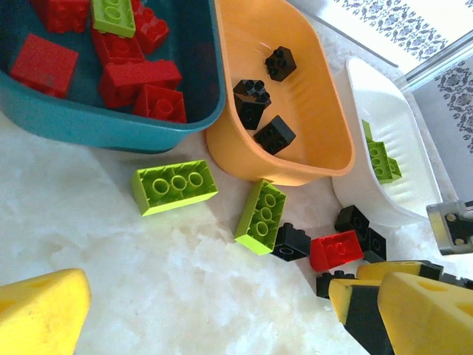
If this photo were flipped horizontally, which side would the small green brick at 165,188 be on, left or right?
right
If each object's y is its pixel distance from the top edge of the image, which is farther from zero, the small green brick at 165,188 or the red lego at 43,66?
the small green brick
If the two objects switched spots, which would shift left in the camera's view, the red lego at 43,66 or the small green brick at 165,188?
the small green brick
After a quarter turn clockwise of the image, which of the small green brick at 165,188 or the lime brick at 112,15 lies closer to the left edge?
the small green brick
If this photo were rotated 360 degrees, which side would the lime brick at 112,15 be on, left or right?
left
